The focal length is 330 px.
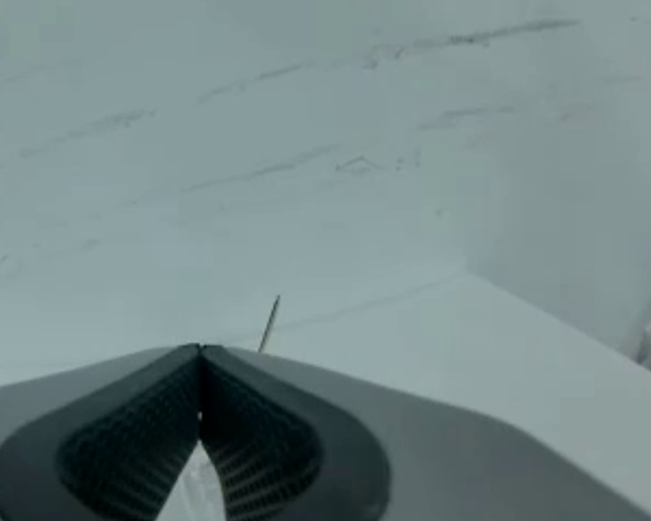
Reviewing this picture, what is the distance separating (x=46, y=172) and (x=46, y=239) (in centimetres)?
9.4

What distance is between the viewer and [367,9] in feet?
1.165

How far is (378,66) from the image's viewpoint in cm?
38.0

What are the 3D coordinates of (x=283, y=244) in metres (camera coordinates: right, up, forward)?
(-0.052, 0.020, 0.413)

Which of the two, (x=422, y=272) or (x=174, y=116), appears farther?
(x=422, y=272)

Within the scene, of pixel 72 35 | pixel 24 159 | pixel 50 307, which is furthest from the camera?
pixel 50 307

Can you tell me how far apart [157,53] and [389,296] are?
1.441 feet

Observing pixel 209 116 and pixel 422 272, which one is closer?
pixel 209 116

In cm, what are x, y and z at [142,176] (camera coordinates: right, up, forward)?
(-21.8, 9.7, 34.4)

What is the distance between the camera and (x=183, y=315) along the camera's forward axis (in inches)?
16.11

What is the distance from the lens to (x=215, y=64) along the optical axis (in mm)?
327

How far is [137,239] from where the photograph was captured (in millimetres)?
365

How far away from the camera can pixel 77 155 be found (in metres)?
0.312

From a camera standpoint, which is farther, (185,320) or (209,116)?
(185,320)

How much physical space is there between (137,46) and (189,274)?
0.987 ft

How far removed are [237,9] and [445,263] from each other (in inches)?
17.10

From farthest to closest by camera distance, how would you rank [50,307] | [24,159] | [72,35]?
[50,307], [24,159], [72,35]

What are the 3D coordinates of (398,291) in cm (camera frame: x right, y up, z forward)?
(9.9, -4.3, 47.4)

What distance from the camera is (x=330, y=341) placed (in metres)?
0.468

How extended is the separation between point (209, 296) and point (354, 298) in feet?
0.630

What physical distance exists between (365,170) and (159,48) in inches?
11.81

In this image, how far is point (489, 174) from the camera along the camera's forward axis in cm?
46.2

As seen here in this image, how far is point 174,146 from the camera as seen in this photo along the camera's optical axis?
1.127ft
